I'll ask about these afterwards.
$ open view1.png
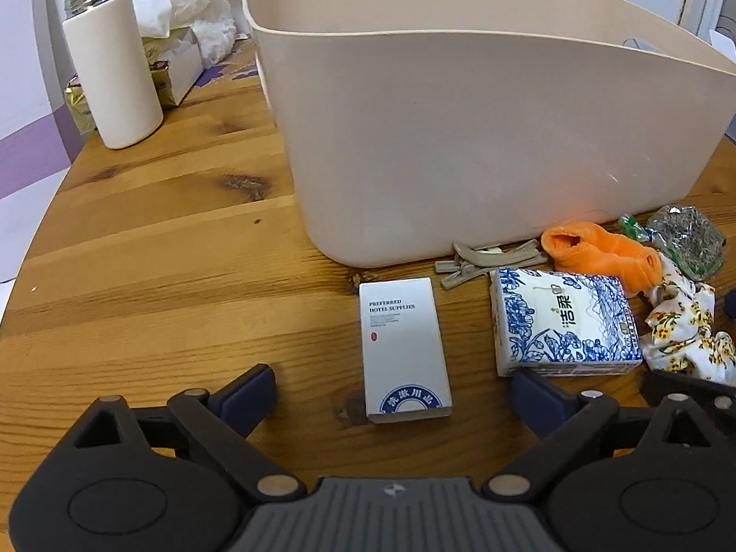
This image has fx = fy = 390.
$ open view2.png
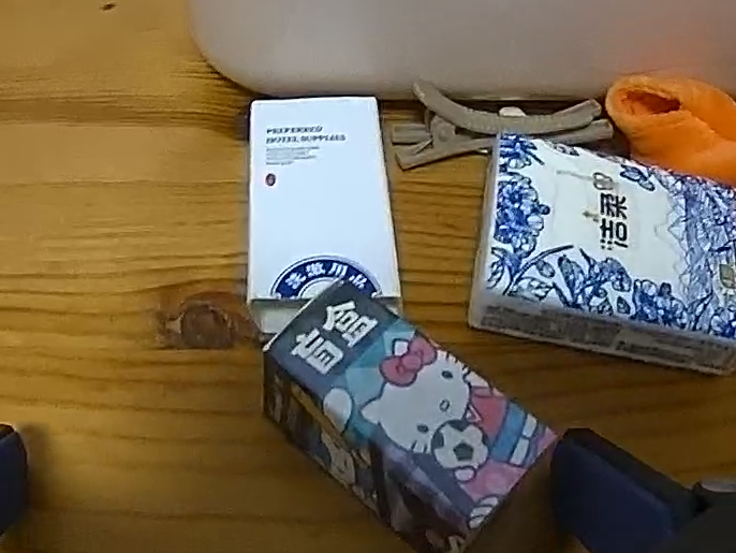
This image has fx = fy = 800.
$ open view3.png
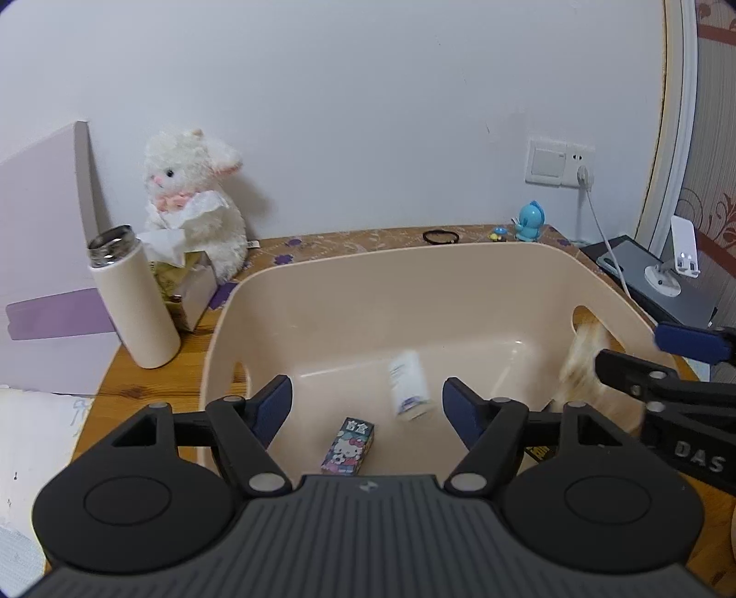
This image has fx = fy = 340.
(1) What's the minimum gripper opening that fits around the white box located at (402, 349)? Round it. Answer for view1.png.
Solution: Roughly 3 cm.
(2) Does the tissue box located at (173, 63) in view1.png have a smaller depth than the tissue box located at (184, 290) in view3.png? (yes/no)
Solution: Yes.
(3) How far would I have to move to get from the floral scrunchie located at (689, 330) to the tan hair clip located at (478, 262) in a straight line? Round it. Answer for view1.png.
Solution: Roughly 11 cm.
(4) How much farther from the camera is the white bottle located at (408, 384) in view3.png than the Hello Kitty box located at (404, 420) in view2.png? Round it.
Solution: 17 cm.
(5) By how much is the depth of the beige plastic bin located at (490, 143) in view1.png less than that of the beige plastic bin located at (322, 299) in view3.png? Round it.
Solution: 16 cm.
